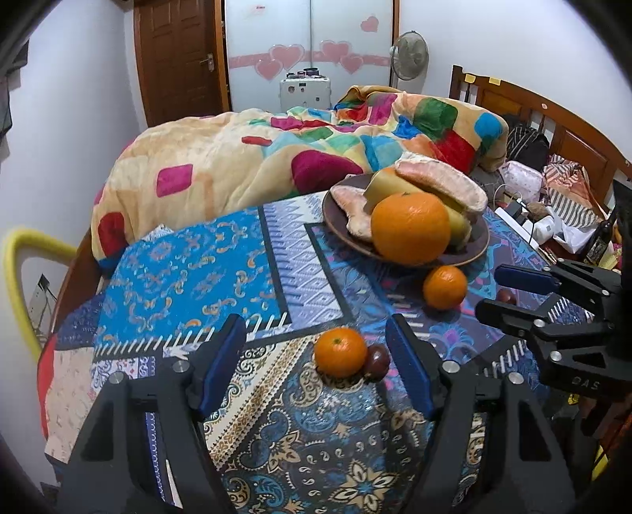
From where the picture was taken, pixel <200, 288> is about 207 mm away.
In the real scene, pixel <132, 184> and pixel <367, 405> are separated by 641 mm, point to point.
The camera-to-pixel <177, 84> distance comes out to 1684 mm.
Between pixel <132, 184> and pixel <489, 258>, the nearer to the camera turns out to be pixel <489, 258>.
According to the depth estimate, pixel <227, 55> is 1304 mm from the camera.
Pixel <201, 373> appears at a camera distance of 68 mm.
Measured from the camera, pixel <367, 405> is 129 mm away.
